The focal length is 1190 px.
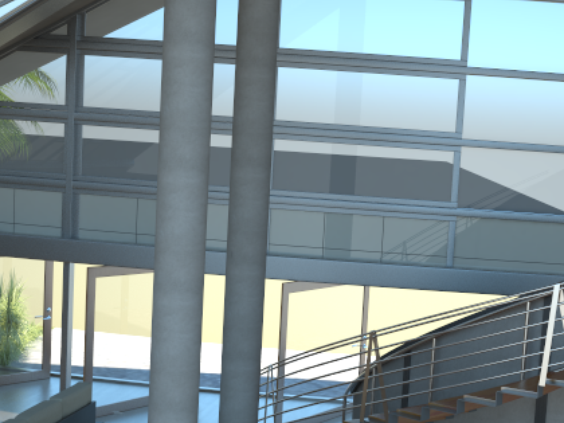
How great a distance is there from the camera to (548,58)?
1485 cm

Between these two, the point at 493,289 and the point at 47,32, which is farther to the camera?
the point at 47,32

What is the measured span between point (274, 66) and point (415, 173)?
419cm

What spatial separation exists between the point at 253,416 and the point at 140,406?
517 cm

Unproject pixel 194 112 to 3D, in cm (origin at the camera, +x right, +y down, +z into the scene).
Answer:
(-64, -73, 904)

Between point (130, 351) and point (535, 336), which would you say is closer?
point (535, 336)

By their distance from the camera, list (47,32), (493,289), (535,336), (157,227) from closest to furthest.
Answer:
(157,227) → (535,336) → (493,289) → (47,32)

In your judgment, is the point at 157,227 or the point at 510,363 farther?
the point at 510,363

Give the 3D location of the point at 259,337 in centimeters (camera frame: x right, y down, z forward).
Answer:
(-21, 122, 1153)

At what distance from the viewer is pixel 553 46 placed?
14840 mm

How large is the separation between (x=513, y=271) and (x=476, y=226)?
77 cm

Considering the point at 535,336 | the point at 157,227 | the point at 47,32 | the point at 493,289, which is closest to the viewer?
the point at 157,227

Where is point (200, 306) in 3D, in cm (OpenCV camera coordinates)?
(-61, 73, 923)

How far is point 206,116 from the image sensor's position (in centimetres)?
910

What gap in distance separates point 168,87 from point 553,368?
416 centimetres

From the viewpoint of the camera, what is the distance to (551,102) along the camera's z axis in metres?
14.9

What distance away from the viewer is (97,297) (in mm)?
15592

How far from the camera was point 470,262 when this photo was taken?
1507 cm

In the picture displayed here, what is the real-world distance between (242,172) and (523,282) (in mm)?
4946

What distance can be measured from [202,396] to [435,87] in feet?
18.6

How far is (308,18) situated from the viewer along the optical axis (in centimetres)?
1520

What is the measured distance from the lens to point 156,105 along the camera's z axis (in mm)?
15676

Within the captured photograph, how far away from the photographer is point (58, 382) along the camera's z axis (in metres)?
17.8
